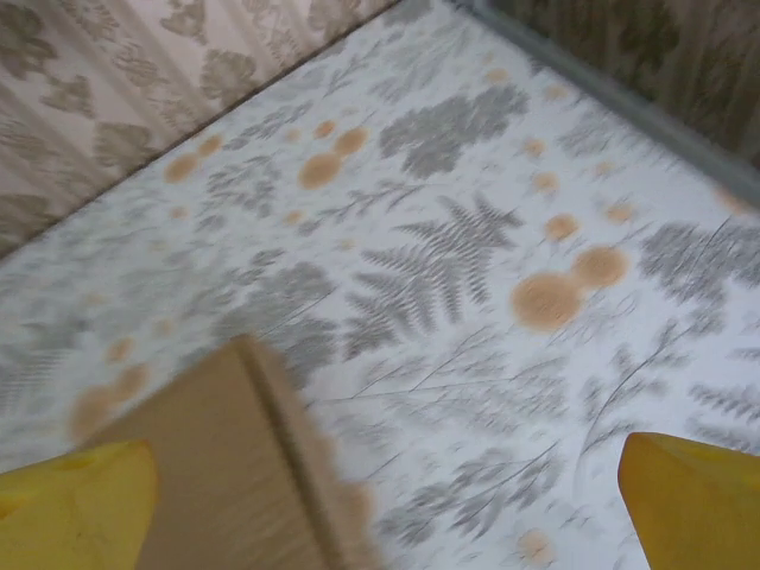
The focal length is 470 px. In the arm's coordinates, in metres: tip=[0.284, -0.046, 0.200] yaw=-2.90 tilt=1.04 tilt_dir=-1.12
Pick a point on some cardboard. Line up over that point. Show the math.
Cardboard: at (252, 489)
Spot straight below the gripper: (506, 531)
Error right in the picture ≈ -0.123 m
Error up in the picture ≈ 0.021 m
Picture right, in the arm's axes = (cos(yaw), sin(yaw)) = (cos(-2.90), sin(-2.90)) = (-0.971, -0.239)
Picture up, in the arm's axes = (-sin(yaw), cos(yaw)) = (0.239, -0.971)
Move = error right × picture right + error up × picture up = -0.123 × (-0.971, -0.239) + 0.021 × (0.239, -0.971) = (0.124, 0.009) m
Target = tip + move = (0.284, -0.046) + (0.124, 0.009) = (0.408, -0.037) m
Length of the move = √(0.124² + 0.009²) = 0.124 m
Lined up already (within 0.02 m)? 0.124 ≥ 0.02, so no
